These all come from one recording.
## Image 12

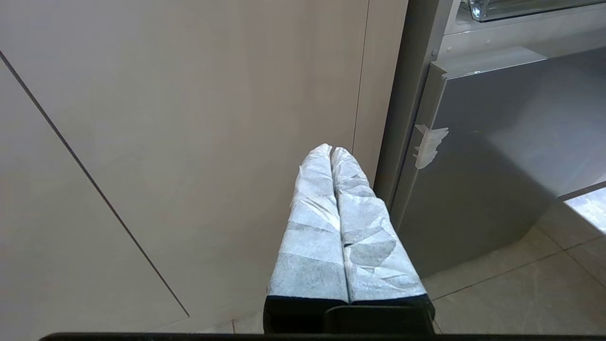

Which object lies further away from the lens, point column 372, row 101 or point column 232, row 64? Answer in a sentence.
The farther one is point column 372, row 101.

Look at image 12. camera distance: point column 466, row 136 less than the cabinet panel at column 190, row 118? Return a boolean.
False

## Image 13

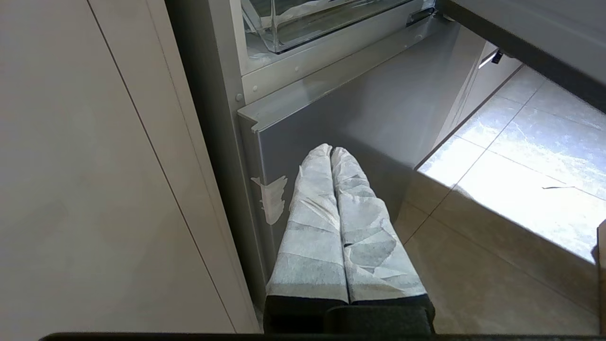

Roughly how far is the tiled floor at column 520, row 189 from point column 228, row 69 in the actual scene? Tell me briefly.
About 140.3 centimetres.

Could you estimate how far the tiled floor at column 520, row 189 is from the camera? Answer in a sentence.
The depth is 132.3 centimetres.

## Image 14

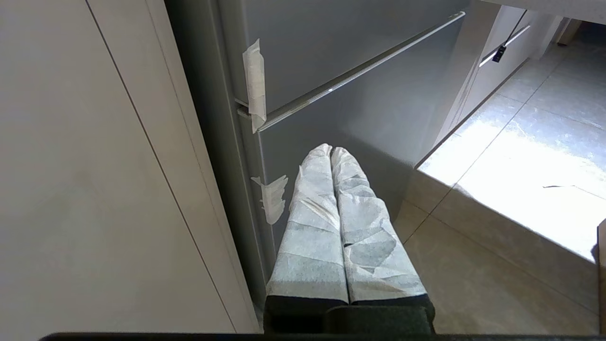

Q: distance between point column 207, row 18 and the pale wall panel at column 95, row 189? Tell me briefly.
About 25.3 centimetres, straight-line.

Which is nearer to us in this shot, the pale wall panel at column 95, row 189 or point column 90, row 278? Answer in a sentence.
The pale wall panel at column 95, row 189 is in front.

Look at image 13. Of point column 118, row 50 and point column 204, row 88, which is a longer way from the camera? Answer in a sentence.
Point column 204, row 88, it's more distant.

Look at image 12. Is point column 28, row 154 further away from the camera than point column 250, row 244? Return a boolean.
False

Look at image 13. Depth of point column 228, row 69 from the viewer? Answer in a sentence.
That's 40.4 centimetres.

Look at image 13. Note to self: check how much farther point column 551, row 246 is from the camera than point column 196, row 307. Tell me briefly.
Just about 45.0 centimetres.

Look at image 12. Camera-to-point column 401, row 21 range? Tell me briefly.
Depth: 50.5 centimetres.

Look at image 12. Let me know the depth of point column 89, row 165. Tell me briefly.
Looks like 52.1 centimetres.

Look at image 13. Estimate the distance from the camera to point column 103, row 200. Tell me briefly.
About 40.2 centimetres from the camera.

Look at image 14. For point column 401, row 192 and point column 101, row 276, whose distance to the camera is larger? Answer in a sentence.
Point column 401, row 192 is further away.

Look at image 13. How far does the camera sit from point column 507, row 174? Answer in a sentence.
It's 138.1 centimetres away.

